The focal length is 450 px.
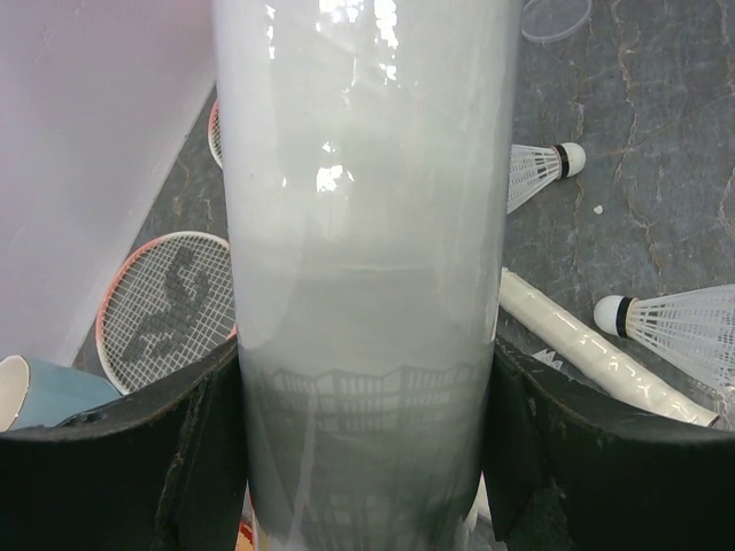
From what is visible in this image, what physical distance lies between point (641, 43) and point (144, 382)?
57.8 cm

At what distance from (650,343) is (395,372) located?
0.818ft

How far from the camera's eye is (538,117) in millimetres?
400

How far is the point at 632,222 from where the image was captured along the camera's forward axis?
0.329 m

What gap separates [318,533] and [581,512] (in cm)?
5.6

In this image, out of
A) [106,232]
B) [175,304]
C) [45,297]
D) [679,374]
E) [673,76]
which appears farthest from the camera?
[106,232]

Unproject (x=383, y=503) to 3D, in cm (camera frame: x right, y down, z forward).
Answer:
(0.2, 4.8, 9.5)

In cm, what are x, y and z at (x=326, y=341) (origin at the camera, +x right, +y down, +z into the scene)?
(-0.9, 1.2, 8.6)

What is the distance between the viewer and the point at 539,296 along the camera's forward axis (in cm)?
31.7

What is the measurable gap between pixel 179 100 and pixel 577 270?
604 millimetres

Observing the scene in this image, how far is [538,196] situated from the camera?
370 mm

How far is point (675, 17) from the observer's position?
0.379 m

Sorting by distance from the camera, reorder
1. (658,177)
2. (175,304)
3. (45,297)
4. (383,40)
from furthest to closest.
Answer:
(45,297) > (175,304) > (658,177) > (383,40)

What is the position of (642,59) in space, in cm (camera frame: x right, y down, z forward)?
(22.8, -18.5, 37.7)

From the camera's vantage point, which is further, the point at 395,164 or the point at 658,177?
the point at 658,177

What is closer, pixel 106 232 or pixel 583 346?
pixel 583 346

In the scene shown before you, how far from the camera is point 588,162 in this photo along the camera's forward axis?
14.27 inches

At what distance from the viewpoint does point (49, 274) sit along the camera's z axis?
0.547m

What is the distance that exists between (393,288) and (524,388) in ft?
0.117

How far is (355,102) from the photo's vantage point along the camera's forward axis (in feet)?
0.246

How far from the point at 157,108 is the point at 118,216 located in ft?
0.539

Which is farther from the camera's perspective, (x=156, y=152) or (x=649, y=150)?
(x=156, y=152)

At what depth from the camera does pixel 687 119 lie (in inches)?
13.42
